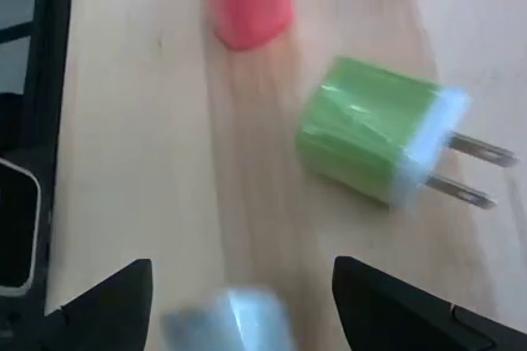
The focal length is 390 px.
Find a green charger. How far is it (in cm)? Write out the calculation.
Pixel: (382, 115)
Edges: (390, 203), (425, 82)
Size in the image = sqrt((425 - 390)**2 + (203 - 82)**2) = 126 px
True size ~ 3.2 cm
Distance = focal length * true size / size in the image = 390 * 3.2 / 126 = 9.9 cm
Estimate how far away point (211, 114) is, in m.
0.14
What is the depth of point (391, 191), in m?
0.10
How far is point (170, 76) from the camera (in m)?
0.15
